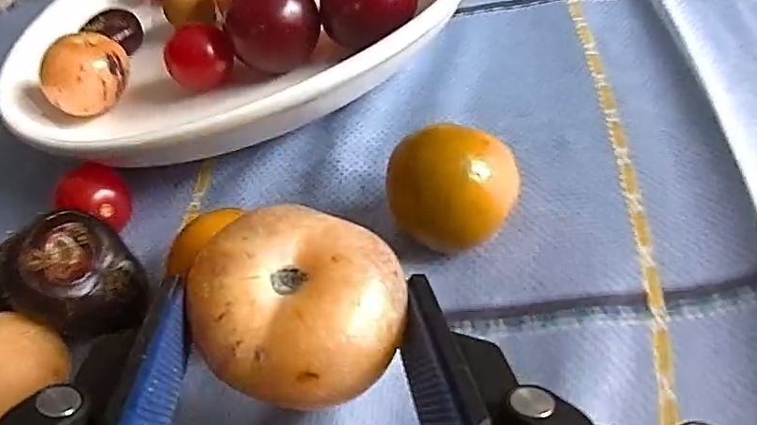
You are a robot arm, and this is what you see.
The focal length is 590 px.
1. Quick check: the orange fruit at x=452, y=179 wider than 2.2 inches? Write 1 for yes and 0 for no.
0
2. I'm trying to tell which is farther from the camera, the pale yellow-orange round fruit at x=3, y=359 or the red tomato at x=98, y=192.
Comparing how far the pale yellow-orange round fruit at x=3, y=359 and the red tomato at x=98, y=192 are from the camera, the farther is the red tomato.
